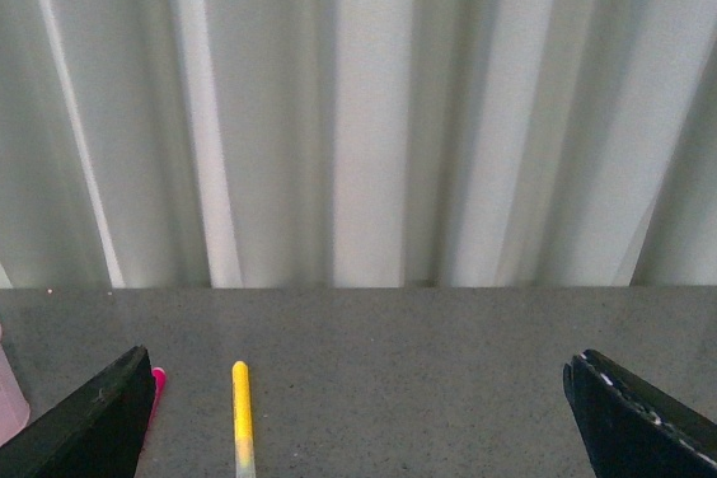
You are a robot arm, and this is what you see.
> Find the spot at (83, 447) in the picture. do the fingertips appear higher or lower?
In the picture, the fingertips appear higher than the spot at (83, 447).
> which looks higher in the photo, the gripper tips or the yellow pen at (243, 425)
In the photo, the gripper tips appear higher than the yellow pen at (243, 425).
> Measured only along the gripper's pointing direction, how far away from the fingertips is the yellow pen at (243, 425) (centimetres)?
Approx. 23.1cm.
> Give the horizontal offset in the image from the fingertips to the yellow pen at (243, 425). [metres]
Approximately 0.068m to the left.
